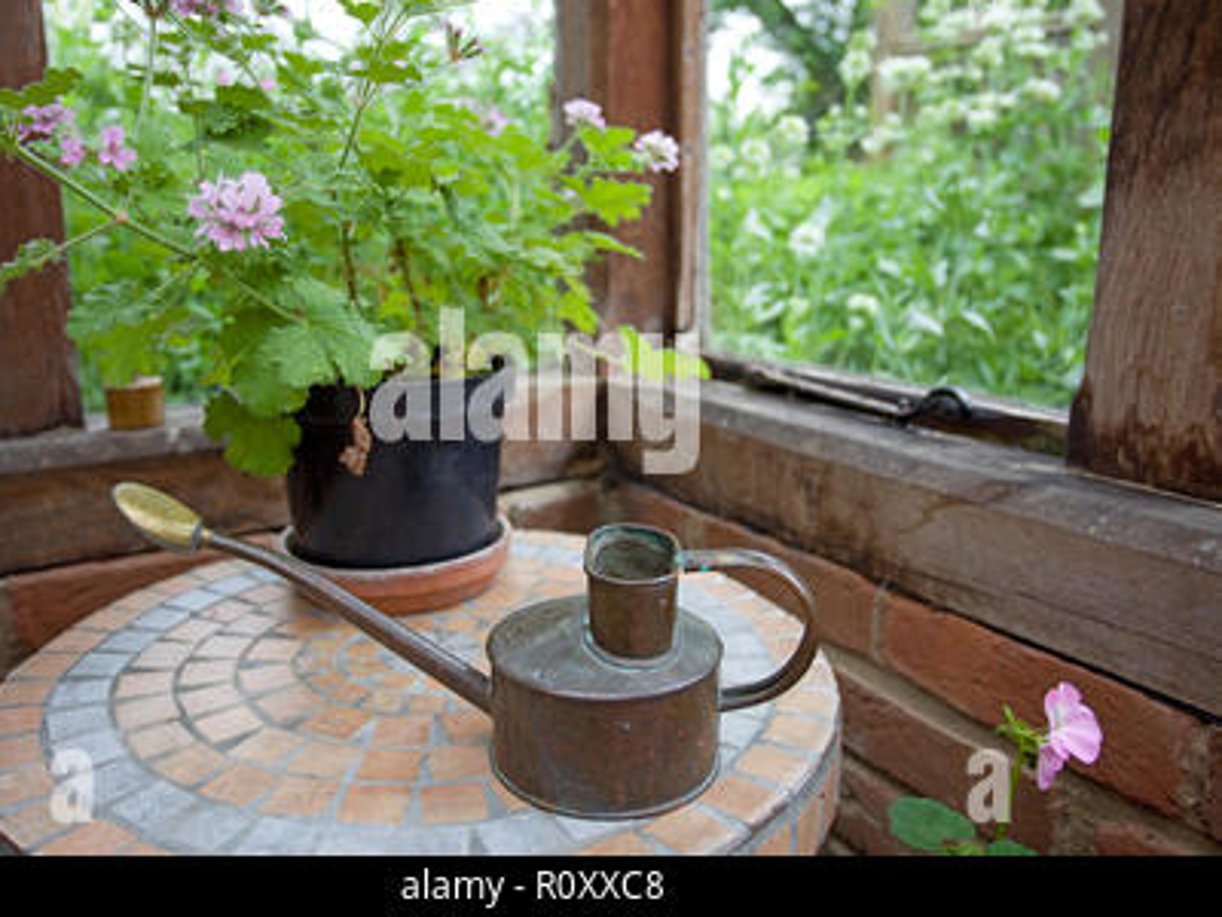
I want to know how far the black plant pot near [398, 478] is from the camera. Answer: about 810 mm
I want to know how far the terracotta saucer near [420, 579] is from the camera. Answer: about 824 mm
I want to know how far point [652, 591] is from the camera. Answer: about 610 mm
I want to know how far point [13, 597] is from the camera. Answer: about 1052 mm
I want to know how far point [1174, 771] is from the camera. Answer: about 815 mm
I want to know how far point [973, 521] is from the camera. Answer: about 930 mm
